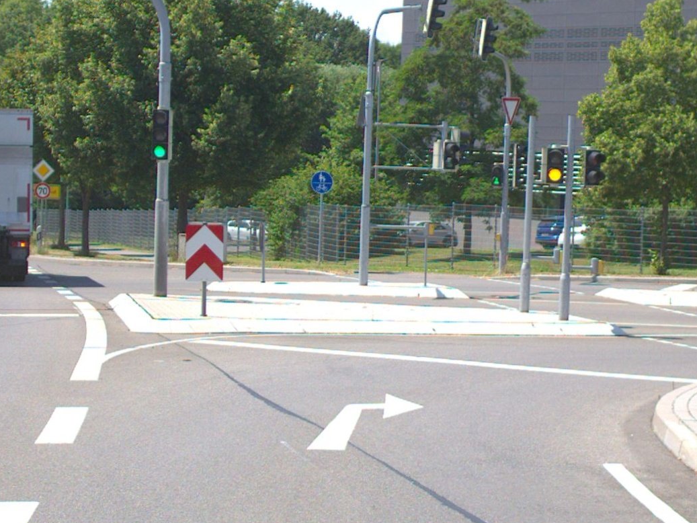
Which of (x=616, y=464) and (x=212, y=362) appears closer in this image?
(x=616, y=464)

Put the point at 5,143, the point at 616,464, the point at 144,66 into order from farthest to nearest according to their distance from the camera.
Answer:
the point at 144,66 > the point at 5,143 > the point at 616,464

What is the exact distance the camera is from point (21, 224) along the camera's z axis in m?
46.7

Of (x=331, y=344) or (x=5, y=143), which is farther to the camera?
(x=5, y=143)

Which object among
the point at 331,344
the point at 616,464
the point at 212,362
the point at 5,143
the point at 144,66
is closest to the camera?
the point at 616,464

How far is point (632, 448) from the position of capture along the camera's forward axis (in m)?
15.2

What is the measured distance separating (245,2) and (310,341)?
143 feet

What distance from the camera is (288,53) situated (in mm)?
72570

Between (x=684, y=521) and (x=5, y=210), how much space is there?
119 ft

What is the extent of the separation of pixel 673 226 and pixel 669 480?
198ft

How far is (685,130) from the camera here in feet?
198

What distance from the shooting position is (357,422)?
55.6 ft

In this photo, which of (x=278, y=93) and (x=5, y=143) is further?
(x=278, y=93)

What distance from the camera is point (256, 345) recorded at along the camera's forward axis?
87.6ft

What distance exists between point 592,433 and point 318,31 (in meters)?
56.8

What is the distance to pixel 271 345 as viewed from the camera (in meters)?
26.9

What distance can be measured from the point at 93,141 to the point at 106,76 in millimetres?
2726

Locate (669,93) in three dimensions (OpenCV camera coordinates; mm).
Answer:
(8543, -4429, 61228)

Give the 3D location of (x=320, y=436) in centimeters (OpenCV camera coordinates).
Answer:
(-19, 120, 1588)

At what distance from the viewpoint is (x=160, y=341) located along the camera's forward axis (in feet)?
89.6

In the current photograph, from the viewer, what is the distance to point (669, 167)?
60.9 m

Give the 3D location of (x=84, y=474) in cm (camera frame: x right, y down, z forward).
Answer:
(-152, 122, 1325)

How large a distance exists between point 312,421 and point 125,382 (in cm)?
387
